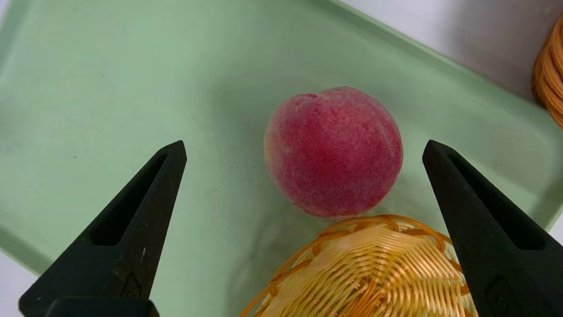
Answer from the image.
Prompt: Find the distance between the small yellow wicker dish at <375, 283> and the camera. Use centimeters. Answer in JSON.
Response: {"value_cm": 18.8}

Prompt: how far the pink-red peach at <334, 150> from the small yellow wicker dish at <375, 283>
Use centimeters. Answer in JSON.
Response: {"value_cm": 10.1}

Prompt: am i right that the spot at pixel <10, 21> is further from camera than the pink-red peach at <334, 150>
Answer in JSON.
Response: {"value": true}

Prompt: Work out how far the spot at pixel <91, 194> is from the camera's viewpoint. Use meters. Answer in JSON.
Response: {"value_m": 0.228}

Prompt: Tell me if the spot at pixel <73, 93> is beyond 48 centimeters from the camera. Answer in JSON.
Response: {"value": false}

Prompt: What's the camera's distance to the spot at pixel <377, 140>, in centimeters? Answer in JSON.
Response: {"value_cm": 13.9}

